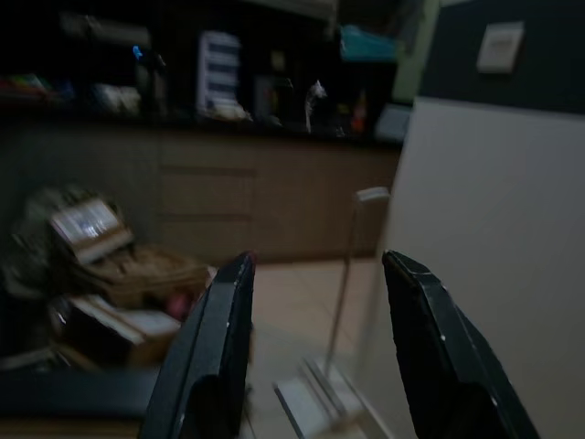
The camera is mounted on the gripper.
depth reading for the spot at pixel (x=353, y=425) = 43 inches
the spot at pixel (x=98, y=234) depth = 44 inches
the spot at pixel (x=353, y=425) → the spot at pixel (x=67, y=342) length = 33 inches
the spot at pixel (x=193, y=321) observed depth = 3 inches
depth reading for the spot at pixel (x=224, y=325) = 3 inches
depth of the spot at pixel (x=113, y=288) = 38 inches
depth to the spot at pixel (x=67, y=342) = 37 inches
camera depth of the spot at pixel (x=471, y=365) = 3 inches
